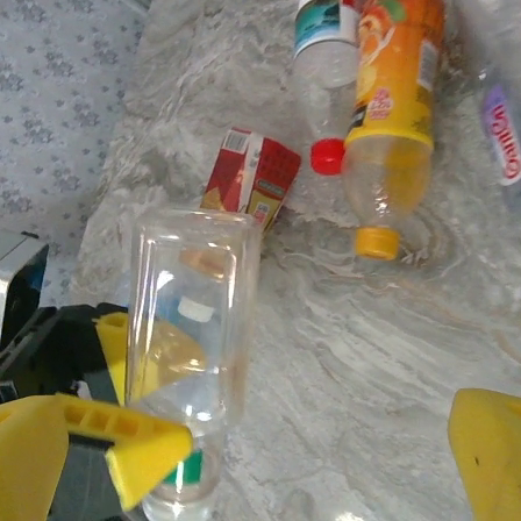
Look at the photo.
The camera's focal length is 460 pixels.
Question: OK, so which way does the red-capped bottle at (325,33) need to be slid to line up with the gripper, left or right in this view?
A) left
B) right
Answer: A

Question: is the red carton at (251,178) too far away for the fingertips if they can only reach 6 in?
A) Yes
B) No
Answer: A

Question: Relative to the photo, should the red-capped bottle at (325,33) be pushed down or up so it arrives at the red carton at (251,178)?
A) down
B) up
Answer: A

